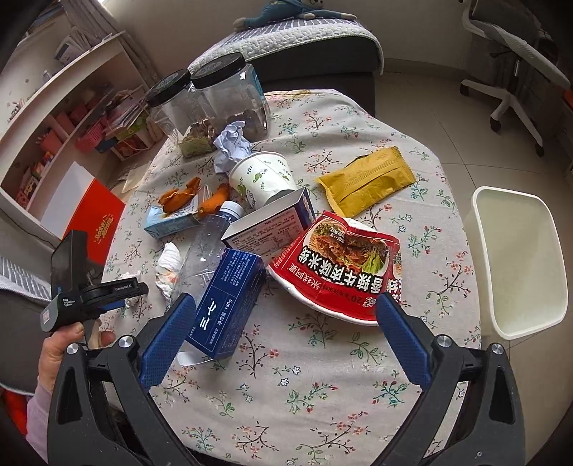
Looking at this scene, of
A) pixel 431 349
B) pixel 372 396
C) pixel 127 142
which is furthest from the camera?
pixel 127 142

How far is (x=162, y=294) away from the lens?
27.1 centimetres

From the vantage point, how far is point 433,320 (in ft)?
0.596

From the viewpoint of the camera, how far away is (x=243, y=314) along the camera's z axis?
0.212 meters

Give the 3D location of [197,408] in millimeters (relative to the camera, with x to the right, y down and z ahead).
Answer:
(-107, 209, 188)

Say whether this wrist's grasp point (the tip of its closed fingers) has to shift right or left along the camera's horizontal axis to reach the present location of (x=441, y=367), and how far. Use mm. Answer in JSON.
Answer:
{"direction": "right", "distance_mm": 50}

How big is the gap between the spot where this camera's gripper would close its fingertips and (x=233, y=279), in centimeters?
8.6

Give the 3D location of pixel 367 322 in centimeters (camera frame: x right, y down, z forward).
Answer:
(7.2, 7.8, 17.8)

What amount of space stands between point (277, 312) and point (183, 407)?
0.600 feet

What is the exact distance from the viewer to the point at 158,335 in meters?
0.073

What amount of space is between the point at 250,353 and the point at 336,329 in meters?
0.096

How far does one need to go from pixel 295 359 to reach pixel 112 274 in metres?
0.360

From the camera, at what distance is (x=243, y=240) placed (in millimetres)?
231

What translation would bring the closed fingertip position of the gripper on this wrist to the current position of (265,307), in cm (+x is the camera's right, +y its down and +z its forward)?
(-2.5, 4.4, 10.6)

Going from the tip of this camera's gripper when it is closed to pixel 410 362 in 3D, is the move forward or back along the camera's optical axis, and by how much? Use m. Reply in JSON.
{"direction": "back", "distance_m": 0.062}

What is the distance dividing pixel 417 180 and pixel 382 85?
880mm

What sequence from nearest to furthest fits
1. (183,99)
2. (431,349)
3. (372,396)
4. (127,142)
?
1. (431,349)
2. (372,396)
3. (183,99)
4. (127,142)

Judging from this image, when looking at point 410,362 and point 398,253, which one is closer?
point 410,362

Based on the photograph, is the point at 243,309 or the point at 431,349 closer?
the point at 431,349

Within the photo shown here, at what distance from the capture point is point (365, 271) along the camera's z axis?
0.185 m

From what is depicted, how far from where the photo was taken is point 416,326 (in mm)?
76

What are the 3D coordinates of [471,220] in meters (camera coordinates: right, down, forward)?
(0.252, -0.018, 0.223)

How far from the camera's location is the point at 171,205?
0.290 metres

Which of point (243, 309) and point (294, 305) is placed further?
point (294, 305)

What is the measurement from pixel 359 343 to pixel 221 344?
133 mm

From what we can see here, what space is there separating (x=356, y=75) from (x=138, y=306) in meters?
0.716

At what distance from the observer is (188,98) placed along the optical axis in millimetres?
288
